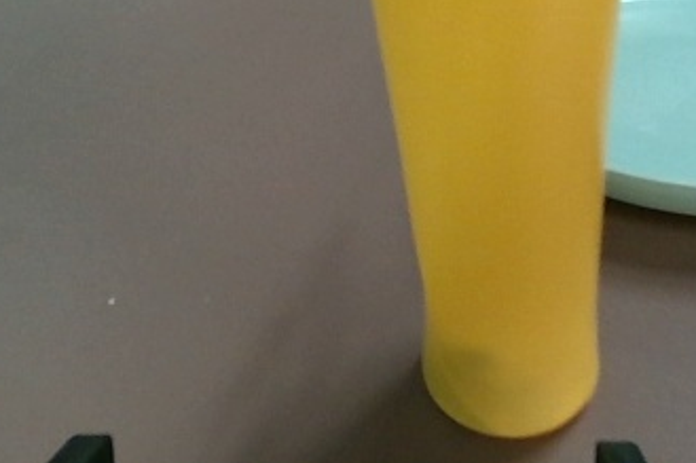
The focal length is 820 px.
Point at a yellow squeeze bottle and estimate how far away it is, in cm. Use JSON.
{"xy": [500, 72], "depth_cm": 13.5}
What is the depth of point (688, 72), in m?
0.320
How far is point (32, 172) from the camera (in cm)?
30.5
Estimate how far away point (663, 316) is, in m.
0.228
